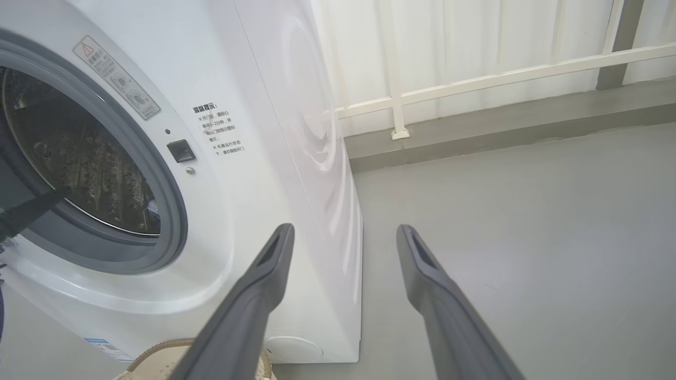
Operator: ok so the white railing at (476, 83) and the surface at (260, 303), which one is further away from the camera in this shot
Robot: The white railing at (476, 83).
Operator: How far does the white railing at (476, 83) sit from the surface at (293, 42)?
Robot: 81.1 centimetres.
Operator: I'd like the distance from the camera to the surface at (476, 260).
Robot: 57.8 centimetres.
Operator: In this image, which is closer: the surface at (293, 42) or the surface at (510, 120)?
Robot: The surface at (293, 42).
